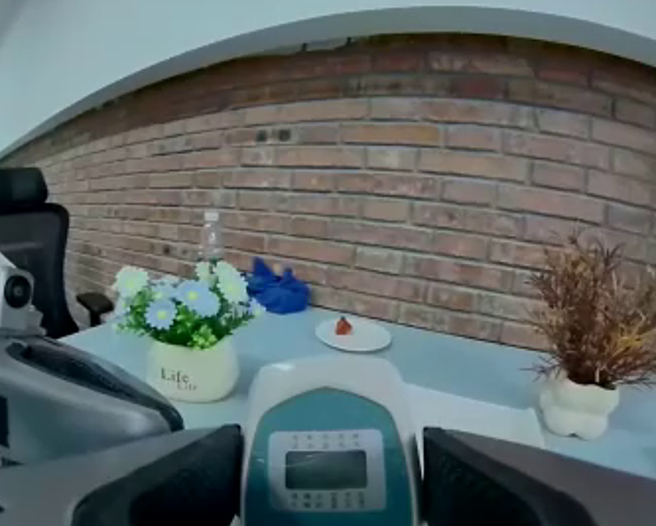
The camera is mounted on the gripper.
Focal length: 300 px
> Relative to the camera, is pixel (424, 509) farther off than pixel (326, 144)?
no
> Of the two, pixel (290, 503) and pixel (487, 414), which one is farther back?
Pixel (487, 414), it's more distant.
> What's the depth to pixel (418, 497)? Roughly is fine.
Maybe 70 mm.
> Pick the nearer of pixel (77, 278) and pixel (115, 324).
It looks like pixel (115, 324) is nearer.
> Using depth, how far is pixel (115, 324) from pixel (326, 144)? Roughly is fine.
Looks like 598 mm.
